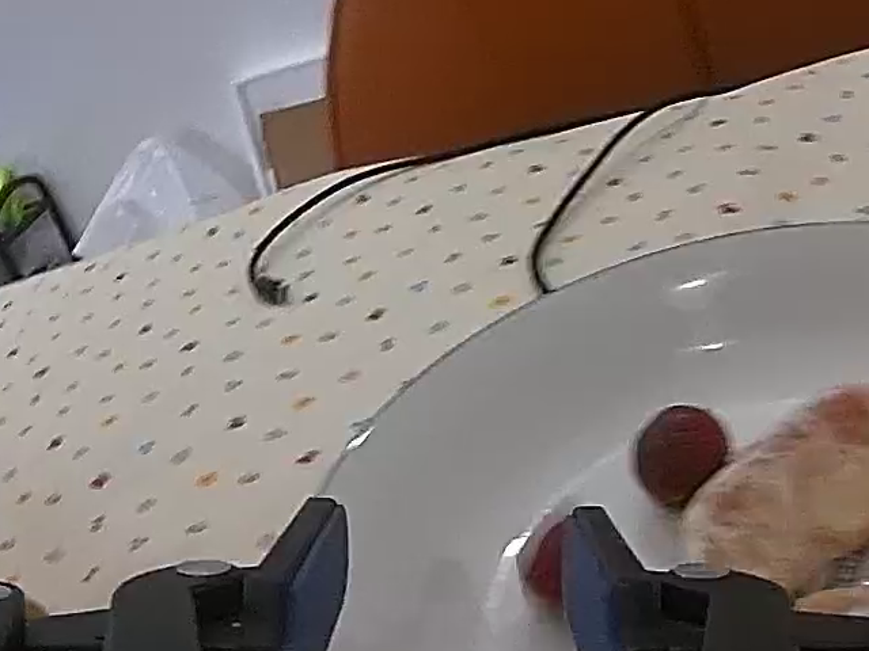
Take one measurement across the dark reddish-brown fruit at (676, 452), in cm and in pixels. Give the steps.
Actual size: about 2.4 cm
Edges: (643, 486), (714, 415)
Apparent size = sqrt((714 - 643)^2 + (486 - 415)^2) = 100 px
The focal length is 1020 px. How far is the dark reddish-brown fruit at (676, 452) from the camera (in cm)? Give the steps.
Depth = focal length * actual size / apparent size = 1020 * 2.4 / 100 = 24.5 cm
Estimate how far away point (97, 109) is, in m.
1.861
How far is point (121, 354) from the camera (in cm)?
44.6
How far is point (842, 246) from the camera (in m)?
0.270
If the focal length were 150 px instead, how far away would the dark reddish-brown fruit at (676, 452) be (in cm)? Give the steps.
Depth = focal length * actual size / apparent size = 150 * 2.4 / 100 = 3.6 cm
